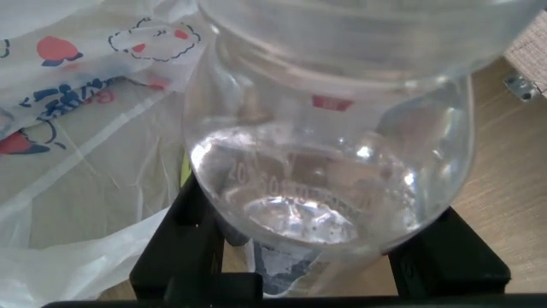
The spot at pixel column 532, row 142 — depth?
About 28.2 cm.

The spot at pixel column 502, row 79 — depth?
About 28.3 cm.

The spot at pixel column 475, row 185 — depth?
About 31.2 cm.

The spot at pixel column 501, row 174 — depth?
About 29.8 cm.

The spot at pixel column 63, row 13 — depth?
About 20.5 cm.

